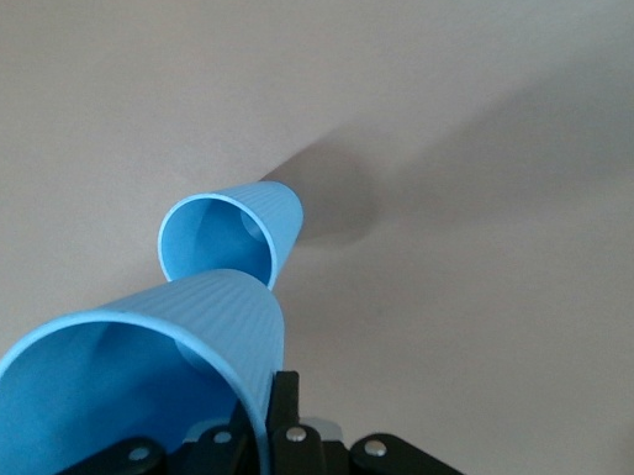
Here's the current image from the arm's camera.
The point at column 384, row 408 lies at roughly 17.2 in from the camera.
For the point at column 77, row 178 versus the point at column 242, row 349, the deeper object is the point at column 77, row 178.
The camera depth at the point at column 437, row 147 is 13.9 in.
Between the point at column 59, row 195 and the point at column 571, row 358, the one that lies farther from the camera is the point at column 59, row 195.
The segment joining the point at column 59, row 195 and the point at column 77, row 178 has a length of 1.1 in.
The segment joining the point at column 242, row 349 and the point at column 571, row 358 has a length of 13.2 in.
As the crow flies, the point at column 437, row 147 to the point at column 384, row 408 is 9.4 in.
The point at column 326, row 12 lies at roughly 13.5 in from the camera.
